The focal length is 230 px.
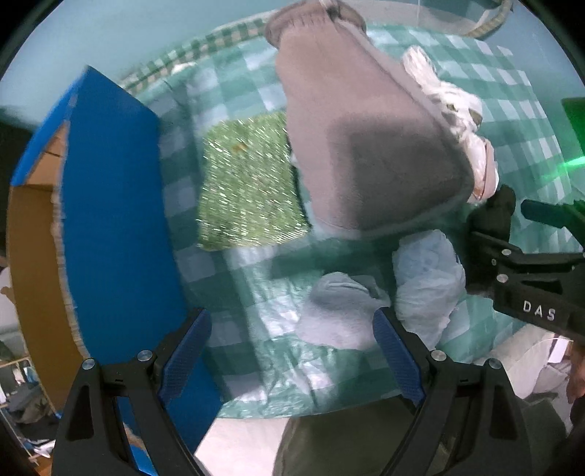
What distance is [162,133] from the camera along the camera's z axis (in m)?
0.182

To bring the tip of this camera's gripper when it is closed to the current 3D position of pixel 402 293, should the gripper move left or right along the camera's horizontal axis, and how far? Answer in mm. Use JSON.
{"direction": "right", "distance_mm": 74}

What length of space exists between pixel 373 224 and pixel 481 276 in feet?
0.305

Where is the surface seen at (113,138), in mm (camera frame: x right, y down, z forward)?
(-133, -81, 114)

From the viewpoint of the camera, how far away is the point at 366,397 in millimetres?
160

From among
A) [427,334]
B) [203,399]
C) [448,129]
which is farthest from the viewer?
[203,399]

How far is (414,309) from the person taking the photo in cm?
12.6

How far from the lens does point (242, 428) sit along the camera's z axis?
0.198 m

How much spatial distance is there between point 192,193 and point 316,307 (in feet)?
0.456

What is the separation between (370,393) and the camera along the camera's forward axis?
0.523ft

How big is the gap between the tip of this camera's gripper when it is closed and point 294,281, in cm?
3.9

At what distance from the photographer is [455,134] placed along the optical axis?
0.417 feet

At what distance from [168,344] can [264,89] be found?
0.210 m

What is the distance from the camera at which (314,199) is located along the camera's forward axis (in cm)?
14.3

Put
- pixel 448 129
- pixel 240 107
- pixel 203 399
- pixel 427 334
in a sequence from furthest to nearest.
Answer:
pixel 240 107 > pixel 203 399 > pixel 427 334 > pixel 448 129

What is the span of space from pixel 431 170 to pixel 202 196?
0.154 metres

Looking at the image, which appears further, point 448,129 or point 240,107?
point 240,107

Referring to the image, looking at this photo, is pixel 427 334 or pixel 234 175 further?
pixel 234 175

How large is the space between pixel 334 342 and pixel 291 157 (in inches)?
5.18

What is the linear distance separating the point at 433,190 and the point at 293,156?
4.02 inches

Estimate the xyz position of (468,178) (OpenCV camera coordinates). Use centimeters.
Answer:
(9.7, -3.7, 9.0)

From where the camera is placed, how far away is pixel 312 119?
12.2 cm

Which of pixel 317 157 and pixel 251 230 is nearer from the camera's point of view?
pixel 317 157

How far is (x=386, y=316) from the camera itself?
98mm

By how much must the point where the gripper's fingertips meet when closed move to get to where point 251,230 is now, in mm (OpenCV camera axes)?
(-29, -47, 32)

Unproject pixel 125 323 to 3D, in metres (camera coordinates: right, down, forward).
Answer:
(-0.098, 0.046, 0.101)

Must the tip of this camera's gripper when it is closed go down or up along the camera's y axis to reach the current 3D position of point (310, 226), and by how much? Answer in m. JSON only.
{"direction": "up", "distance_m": 0.049}
